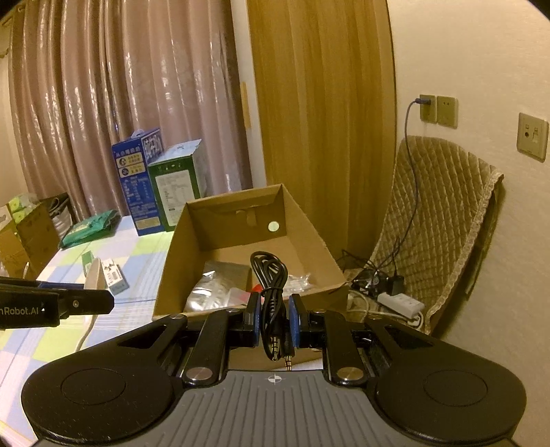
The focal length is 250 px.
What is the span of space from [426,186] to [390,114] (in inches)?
12.94

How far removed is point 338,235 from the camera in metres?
1.01

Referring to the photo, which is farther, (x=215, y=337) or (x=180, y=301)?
(x=180, y=301)

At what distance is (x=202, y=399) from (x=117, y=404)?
0.02 m

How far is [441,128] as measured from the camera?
0.60m

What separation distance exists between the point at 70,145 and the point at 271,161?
1.54 metres

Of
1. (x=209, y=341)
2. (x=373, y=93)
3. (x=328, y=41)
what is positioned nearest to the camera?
(x=209, y=341)

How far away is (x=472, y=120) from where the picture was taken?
0.47 m

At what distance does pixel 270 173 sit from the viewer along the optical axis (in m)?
0.84

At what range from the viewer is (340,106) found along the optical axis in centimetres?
76.1

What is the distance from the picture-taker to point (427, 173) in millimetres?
649

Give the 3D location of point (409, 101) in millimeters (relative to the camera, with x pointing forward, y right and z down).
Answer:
(704, 469, -466)

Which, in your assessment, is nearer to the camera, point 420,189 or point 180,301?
point 180,301

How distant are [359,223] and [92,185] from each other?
5.632 feet

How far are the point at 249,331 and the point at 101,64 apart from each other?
1852mm

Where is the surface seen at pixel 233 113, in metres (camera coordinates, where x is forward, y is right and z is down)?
(1.434, -0.239, -0.752)

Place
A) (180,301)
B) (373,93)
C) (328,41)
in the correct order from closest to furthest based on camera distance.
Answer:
(180,301)
(328,41)
(373,93)

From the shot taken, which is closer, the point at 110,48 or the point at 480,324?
the point at 480,324

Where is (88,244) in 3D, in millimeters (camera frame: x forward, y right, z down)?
(688, -600, 21)

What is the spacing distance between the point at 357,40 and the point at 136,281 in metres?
0.97

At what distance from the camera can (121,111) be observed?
50.50 inches

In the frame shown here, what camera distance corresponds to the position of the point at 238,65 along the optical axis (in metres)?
1.28

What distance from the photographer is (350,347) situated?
0.07 m
